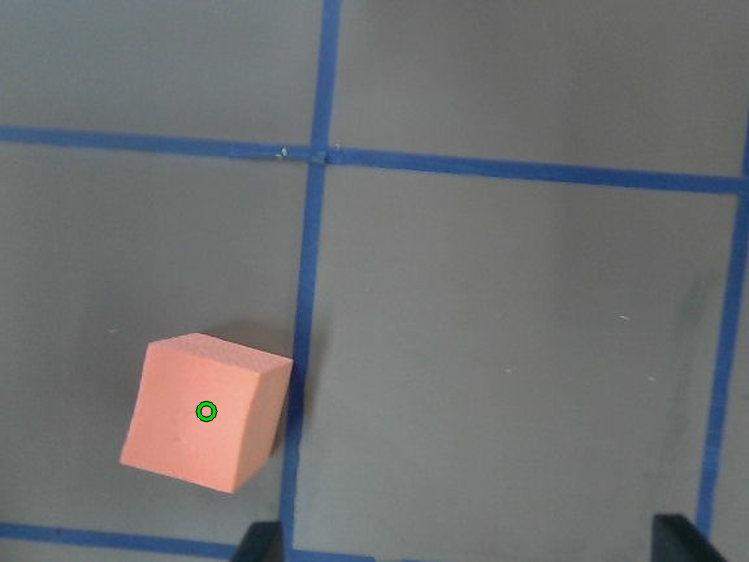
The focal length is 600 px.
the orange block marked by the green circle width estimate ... 8 cm
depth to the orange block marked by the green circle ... 29 cm
